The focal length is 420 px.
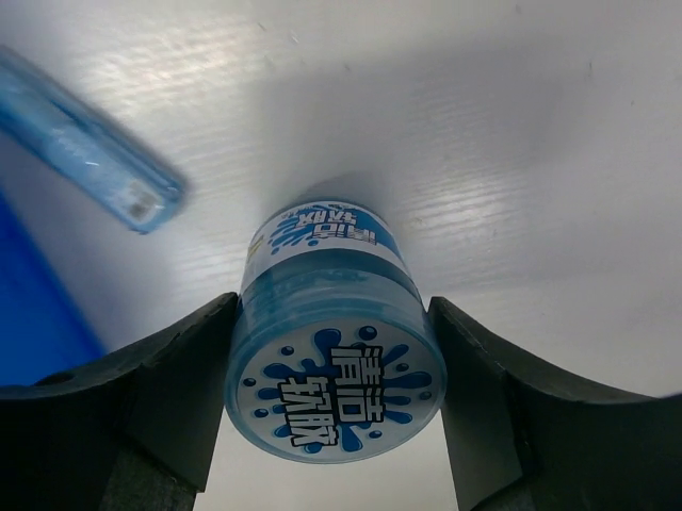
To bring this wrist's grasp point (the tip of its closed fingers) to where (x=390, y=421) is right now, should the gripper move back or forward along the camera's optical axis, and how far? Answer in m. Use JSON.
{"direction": "back", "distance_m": 0.029}

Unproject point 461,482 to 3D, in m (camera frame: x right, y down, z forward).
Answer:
(0.030, 0.061, 0.110)

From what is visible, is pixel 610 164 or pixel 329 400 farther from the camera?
pixel 610 164

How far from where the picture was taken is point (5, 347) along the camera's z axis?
0.207m

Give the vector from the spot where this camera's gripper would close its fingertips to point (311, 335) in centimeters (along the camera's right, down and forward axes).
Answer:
(-0.4, 0.1, -4.7)

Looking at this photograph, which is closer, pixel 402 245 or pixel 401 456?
pixel 402 245

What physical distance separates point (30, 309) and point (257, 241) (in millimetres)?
125

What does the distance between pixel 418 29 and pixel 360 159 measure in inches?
2.07

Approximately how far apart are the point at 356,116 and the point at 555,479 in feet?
0.456

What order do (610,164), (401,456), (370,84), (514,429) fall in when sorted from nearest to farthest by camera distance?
(514,429) → (370,84) → (610,164) → (401,456)

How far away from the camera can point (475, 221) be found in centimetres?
19.1

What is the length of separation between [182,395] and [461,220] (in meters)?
0.137

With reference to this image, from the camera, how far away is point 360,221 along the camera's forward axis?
155 mm

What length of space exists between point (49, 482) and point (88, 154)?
131 mm

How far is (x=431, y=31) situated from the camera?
15.2cm

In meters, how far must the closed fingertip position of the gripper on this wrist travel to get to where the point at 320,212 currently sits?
0.036

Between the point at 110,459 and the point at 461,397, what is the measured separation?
0.080 m

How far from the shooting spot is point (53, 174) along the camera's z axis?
0.170m

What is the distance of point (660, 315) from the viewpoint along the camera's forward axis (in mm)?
224

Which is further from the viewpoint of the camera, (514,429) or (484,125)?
(484,125)

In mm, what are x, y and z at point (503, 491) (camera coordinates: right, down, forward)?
(29, 46, 80)

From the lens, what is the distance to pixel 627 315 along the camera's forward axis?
22.3cm

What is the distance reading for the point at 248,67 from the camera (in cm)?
15.5

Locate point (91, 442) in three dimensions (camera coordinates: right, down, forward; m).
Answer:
(-0.042, 0.031, 0.067)

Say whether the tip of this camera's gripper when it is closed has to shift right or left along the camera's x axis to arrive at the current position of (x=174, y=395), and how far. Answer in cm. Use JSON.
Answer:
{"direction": "left", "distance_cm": 3.5}

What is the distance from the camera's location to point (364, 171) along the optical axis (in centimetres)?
17.7

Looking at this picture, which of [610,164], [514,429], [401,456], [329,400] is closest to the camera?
[514,429]
